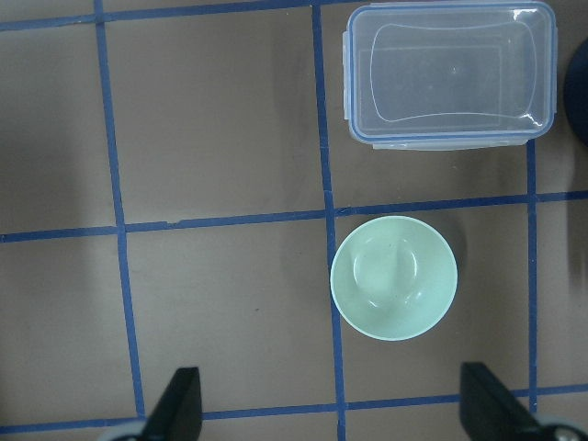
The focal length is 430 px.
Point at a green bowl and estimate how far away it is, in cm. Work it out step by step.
Location: (395, 268)
Opposite edges: (331, 278), (457, 278)
Span in pixels = 457 − 331 = 126 px
True span ≈ 13.2 cm
Distance = focal length × true span / span in pixels = 430 × 13.2 / 126 = 45.0 cm
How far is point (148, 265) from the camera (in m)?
0.502
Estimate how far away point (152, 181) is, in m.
0.492
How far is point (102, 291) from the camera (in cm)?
50.6
